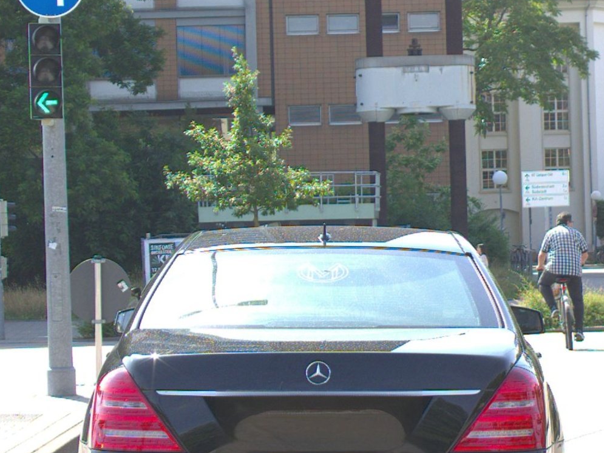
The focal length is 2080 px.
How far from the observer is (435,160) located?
71.0 m

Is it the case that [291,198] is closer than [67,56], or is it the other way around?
[291,198]

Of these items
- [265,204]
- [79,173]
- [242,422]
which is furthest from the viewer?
[79,173]

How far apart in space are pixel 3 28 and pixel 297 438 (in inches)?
2288

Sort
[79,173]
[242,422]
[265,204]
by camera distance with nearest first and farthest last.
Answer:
[242,422], [265,204], [79,173]

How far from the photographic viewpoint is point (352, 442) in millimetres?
6998

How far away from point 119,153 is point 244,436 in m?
51.9

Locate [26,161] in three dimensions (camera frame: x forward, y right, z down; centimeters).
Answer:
(5737, -755, -178)

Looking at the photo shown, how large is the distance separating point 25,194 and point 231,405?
5093 cm

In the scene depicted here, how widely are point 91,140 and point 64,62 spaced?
2.90m

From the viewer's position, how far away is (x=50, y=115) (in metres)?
56.5

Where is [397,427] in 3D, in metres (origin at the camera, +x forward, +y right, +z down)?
(7.02, 0.32, 0.67)

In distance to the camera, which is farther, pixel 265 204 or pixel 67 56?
pixel 67 56

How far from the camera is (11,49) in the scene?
67843mm

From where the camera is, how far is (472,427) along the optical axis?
6.99 metres

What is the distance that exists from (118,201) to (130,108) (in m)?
9.05

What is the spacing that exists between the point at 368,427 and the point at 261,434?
360 millimetres

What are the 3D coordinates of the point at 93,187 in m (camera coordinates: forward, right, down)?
(57.47, -5.74, -1.05)

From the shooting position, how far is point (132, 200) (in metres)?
63.4

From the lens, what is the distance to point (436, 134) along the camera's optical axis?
7072cm

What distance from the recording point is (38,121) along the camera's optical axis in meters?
56.6

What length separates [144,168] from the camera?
58403 mm

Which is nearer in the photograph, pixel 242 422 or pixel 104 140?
pixel 242 422
